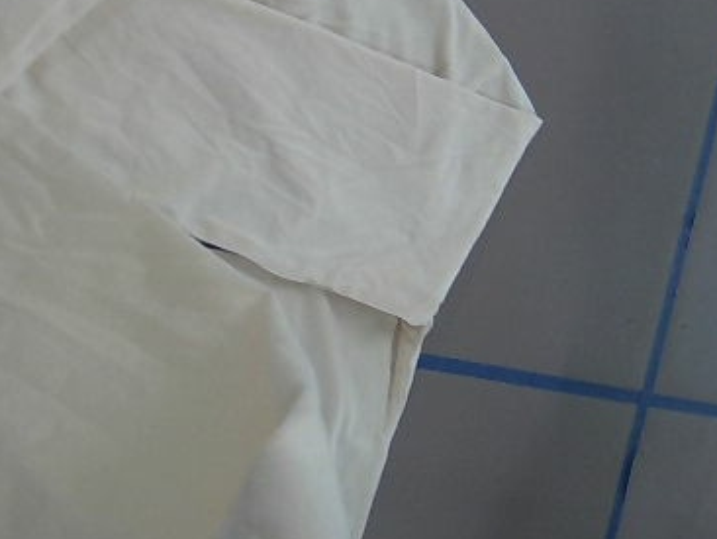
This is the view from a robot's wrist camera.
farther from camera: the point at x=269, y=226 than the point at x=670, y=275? Nope.
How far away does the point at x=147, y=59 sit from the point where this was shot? About 0.453 meters.
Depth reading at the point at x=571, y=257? About 0.625 meters.
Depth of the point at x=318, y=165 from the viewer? About 0.511 meters.
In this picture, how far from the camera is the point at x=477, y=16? About 0.557 meters.
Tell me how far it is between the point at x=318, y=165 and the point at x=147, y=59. About 0.114 meters.
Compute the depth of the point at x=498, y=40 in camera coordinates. About 0.568 meters.
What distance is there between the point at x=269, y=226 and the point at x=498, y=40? About 0.193 meters.
